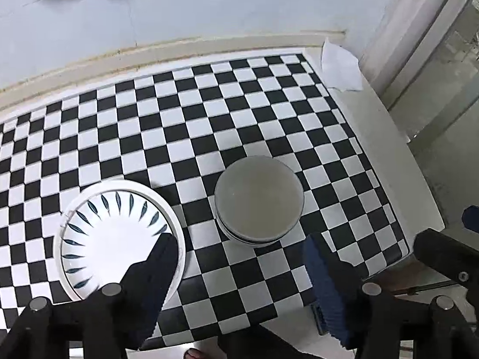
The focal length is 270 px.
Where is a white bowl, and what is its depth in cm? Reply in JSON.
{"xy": [260, 197], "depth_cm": 33.6}
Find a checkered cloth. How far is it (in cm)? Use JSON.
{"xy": [169, 130], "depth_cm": 48.1}
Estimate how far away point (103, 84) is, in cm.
51.8
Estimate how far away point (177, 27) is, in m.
0.51
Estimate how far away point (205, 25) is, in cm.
52.9
